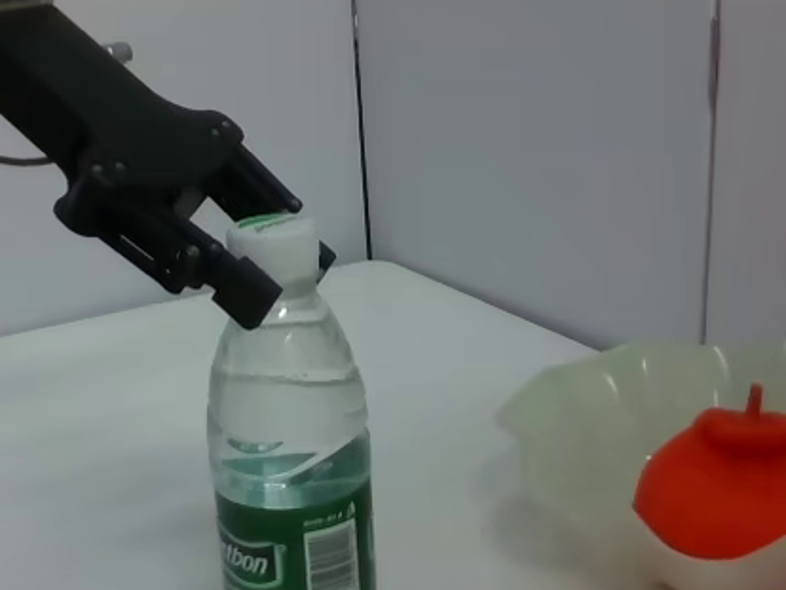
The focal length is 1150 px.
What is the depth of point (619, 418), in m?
0.595
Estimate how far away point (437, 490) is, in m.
0.607
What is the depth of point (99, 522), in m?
0.608
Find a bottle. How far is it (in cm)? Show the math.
Pixel: (287, 391)
Endpoints: (211, 463), (368, 451)
Span in the image = sqrt((368 - 211)^2 + (463 - 451)^2) = 157 px
Real span ≈ 6.0 cm
Distance from the camera = focal length * real span / span in the image = 1150 * 6.0 / 157 = 43.9 cm
